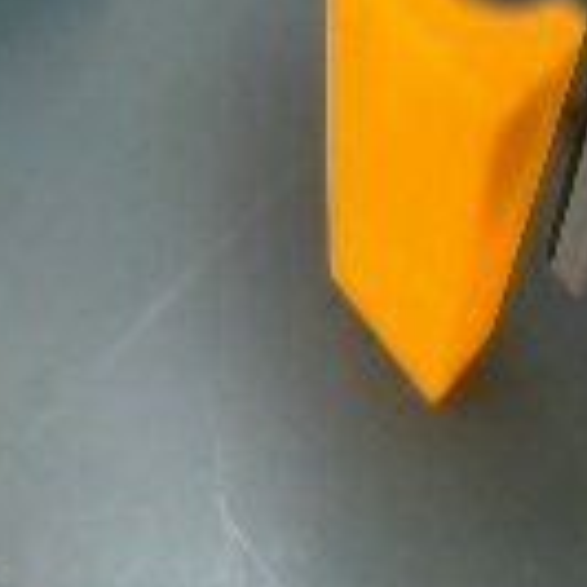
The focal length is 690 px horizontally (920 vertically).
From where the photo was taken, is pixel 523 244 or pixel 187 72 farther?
pixel 187 72

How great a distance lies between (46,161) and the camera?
24.5cm

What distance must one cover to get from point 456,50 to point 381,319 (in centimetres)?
9.0

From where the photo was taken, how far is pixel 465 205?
13.7 cm

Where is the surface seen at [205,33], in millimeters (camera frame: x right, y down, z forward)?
(-33, -75, 263)

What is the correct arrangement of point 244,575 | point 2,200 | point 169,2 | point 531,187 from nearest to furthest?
point 531,187 → point 244,575 → point 2,200 → point 169,2

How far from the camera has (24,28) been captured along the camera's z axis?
10.55 inches

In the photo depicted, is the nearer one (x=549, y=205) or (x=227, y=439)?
(x=227, y=439)

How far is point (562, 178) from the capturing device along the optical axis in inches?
9.05

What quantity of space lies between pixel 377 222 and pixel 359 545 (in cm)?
6.7

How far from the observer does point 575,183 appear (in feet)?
0.398

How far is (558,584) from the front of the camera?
0.184 m

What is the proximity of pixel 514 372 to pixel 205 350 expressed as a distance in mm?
94

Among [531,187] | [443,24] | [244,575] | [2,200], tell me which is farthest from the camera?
[2,200]

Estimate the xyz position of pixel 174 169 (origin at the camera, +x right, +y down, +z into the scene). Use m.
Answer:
(-0.040, -0.032, 0.240)

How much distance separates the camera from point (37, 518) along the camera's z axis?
0.201 m

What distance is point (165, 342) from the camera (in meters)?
0.217

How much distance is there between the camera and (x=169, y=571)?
0.634 ft

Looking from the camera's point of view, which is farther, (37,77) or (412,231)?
(37,77)

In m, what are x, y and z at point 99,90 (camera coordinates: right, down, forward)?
(-0.069, -0.055, 0.255)

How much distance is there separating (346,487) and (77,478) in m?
0.075

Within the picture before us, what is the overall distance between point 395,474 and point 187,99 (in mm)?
125

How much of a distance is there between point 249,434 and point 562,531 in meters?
0.091
